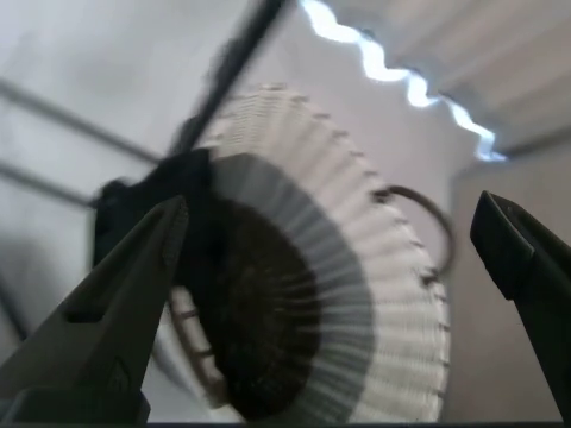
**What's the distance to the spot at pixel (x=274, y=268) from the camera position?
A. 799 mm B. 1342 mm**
A.

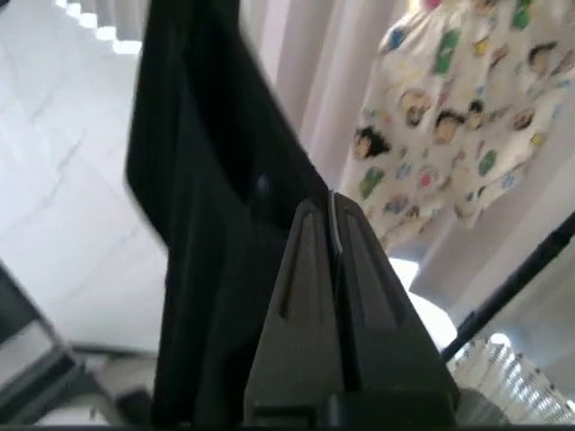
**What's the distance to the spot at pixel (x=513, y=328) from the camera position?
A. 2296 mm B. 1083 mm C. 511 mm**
B.

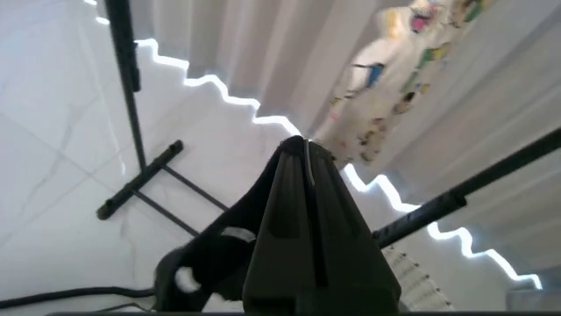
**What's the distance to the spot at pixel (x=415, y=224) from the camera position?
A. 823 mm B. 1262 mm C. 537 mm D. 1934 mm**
C.

